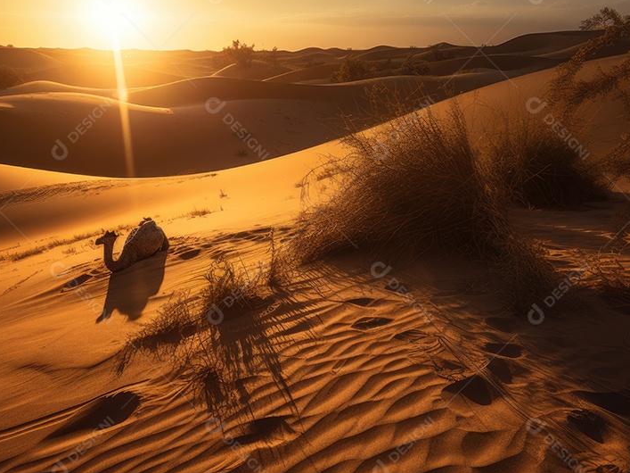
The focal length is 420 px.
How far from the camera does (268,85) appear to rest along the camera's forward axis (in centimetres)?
3160

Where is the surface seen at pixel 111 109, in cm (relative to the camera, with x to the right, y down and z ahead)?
(-1130, -711, 2330)

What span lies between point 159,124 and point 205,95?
10.9m

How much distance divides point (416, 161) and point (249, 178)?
28.5 ft

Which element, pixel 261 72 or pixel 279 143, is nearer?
pixel 279 143

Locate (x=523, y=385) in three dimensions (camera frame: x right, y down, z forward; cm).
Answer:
(112, 79, 232)

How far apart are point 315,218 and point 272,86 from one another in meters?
29.2

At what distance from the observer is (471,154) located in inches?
159

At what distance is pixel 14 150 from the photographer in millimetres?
19389

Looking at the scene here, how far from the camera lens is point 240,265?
444 centimetres

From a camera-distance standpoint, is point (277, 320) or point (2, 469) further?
point (277, 320)

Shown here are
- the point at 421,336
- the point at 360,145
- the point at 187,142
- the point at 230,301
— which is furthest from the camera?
the point at 187,142

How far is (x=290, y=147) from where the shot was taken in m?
22.6

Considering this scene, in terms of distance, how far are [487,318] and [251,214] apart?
4.88 meters

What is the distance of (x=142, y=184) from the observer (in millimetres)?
13104

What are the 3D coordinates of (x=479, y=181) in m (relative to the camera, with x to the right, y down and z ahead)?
(1.53, -0.51, 3.88)

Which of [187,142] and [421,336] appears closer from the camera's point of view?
[421,336]

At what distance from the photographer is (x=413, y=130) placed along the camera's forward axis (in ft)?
13.3

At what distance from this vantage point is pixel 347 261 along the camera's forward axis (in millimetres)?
4191

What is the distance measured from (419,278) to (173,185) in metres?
10.5

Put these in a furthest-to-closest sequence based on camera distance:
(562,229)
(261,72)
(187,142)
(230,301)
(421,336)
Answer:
1. (261,72)
2. (187,142)
3. (562,229)
4. (230,301)
5. (421,336)

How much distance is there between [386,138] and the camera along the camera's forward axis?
4.26 m

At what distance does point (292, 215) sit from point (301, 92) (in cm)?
2595
